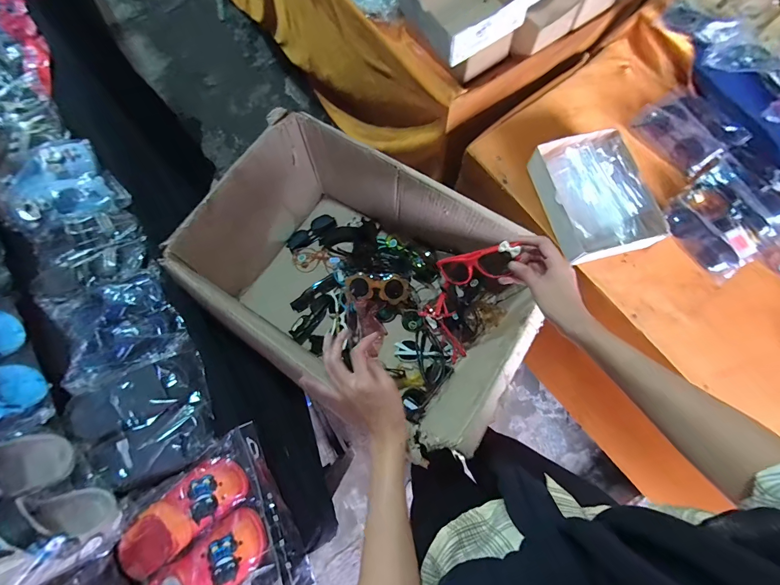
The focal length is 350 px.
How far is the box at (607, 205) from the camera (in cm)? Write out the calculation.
Opposite edges: (571, 135), (622, 253)
Physical size: about 21.6 cm
Size in the image = sqrt((622 - 571)^2 + (253 - 135)^2) = 129 px
Distance = focal length * physical size / size in the image = 350 * 21.6 / 129 = 58.6 cm
